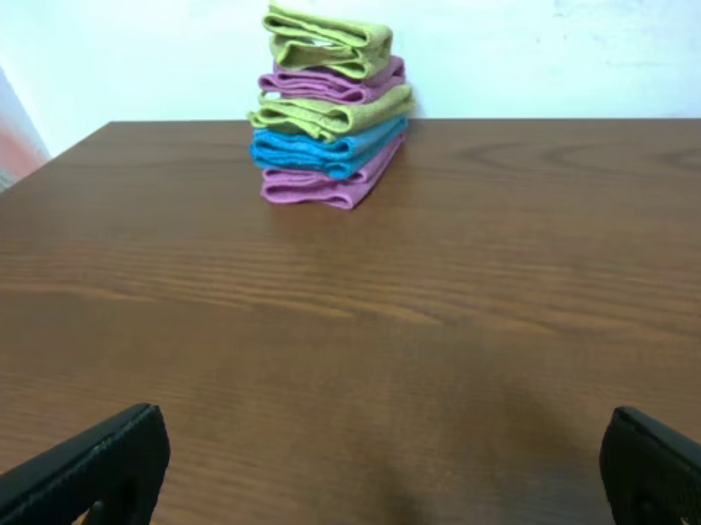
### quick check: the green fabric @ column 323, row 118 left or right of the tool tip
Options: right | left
left

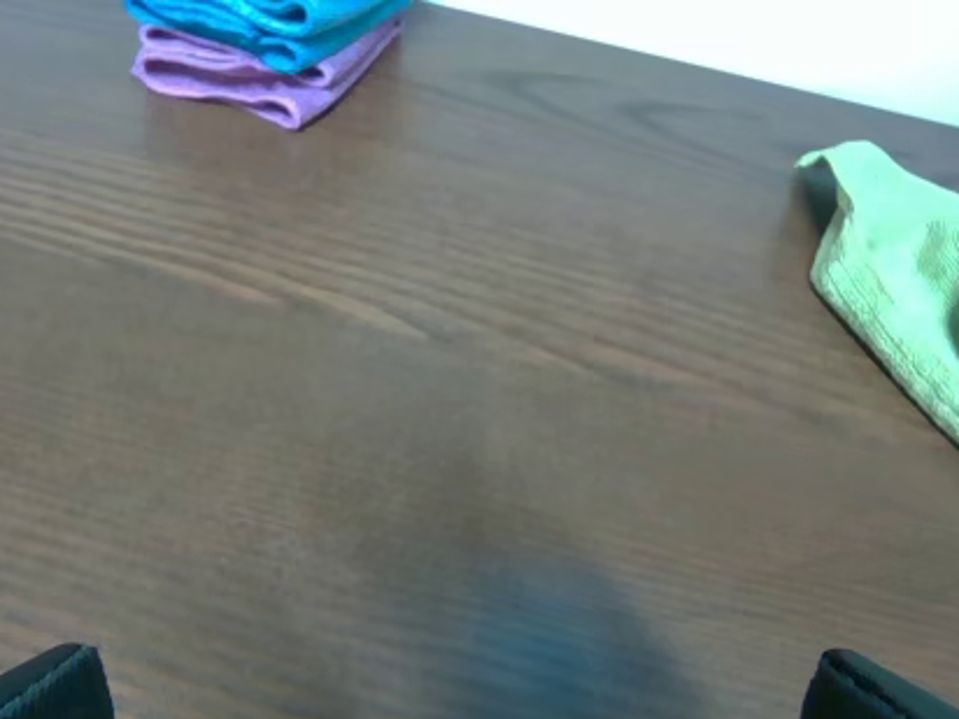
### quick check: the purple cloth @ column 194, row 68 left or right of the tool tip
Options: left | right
left

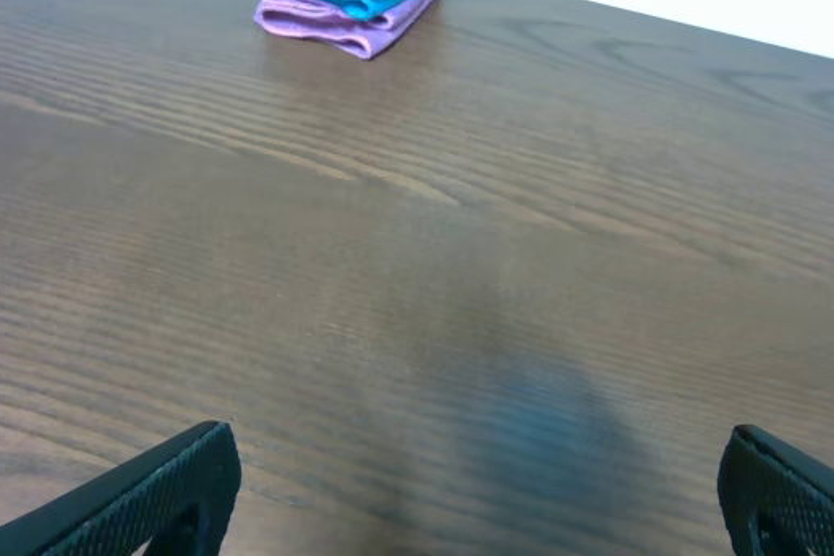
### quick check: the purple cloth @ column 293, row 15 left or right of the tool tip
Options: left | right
left

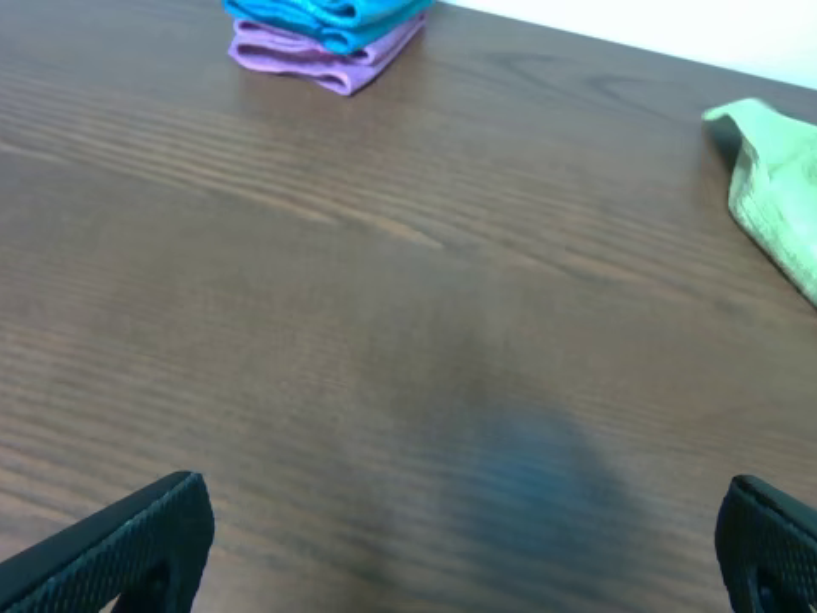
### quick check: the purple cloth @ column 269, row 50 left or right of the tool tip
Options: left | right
left

